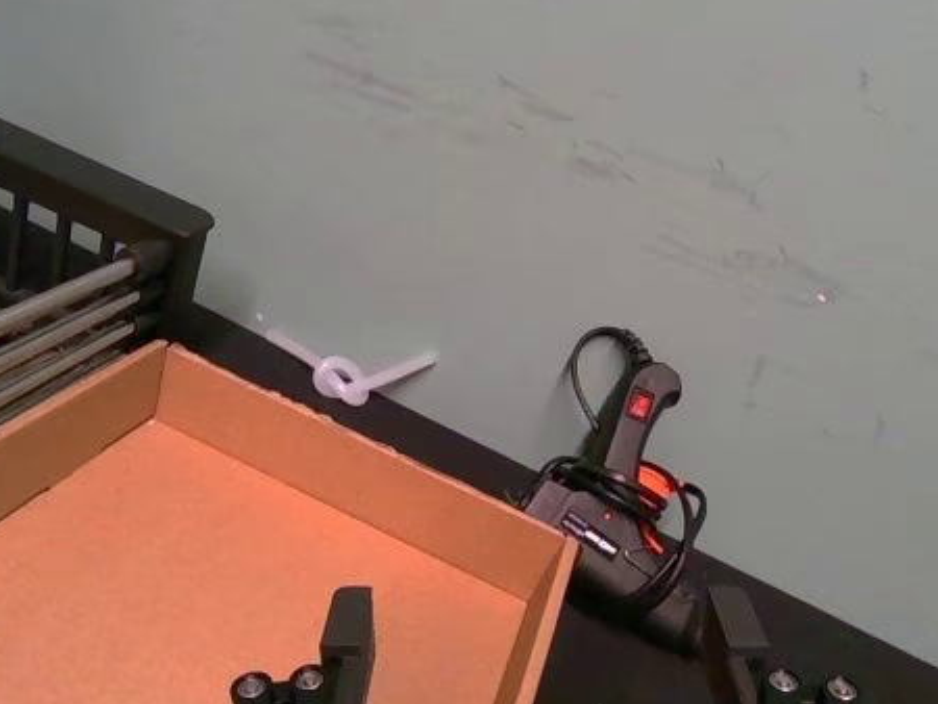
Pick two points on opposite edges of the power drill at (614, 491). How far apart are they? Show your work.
Real size: about 13.4 cm
Edge pixels: (610, 614), (621, 329)
Apparent size = sqrt((621 - 610)^2 + (614 - 329)^2) = 285 px
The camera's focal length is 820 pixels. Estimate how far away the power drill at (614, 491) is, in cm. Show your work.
Depth = focal length * real size / apparent size = 820 * 13.4 / 285 = 38.6 cm
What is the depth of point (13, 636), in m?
0.257
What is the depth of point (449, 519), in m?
0.351
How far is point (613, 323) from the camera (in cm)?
40.3
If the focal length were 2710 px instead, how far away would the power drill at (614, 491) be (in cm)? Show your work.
Depth = focal length * real size / apparent size = 2710 * 13.4 / 285 = 127.4 cm
